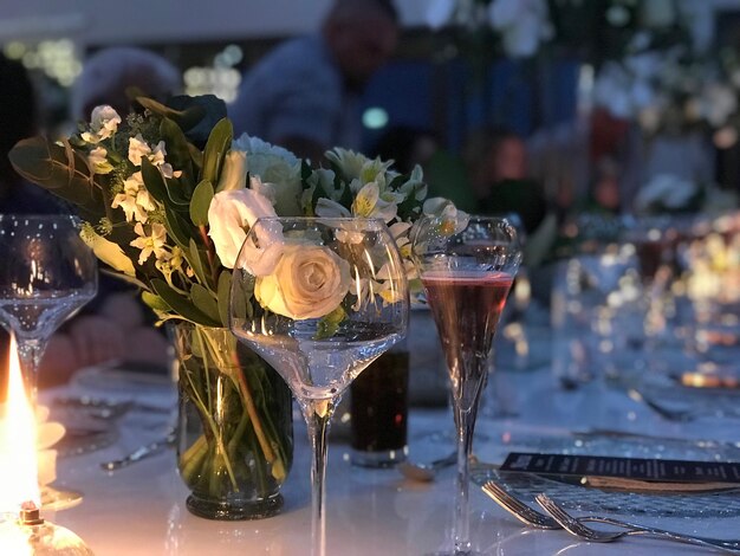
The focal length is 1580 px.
From where this photo was taken, how far away is the fork at (x=579, y=523)? (in cm) A rough figure will do. Just the number.
=> 113
Depth comparison between the silverware on table at (x=141, y=453) and the flower bouquet at (x=190, y=253): which is farther?
=> silverware on table
Can you tell me whether the glass vase at (x=229, y=427) or the tall glass of dark liquid at (x=381, y=411) is closer to the camera?
=> glass vase
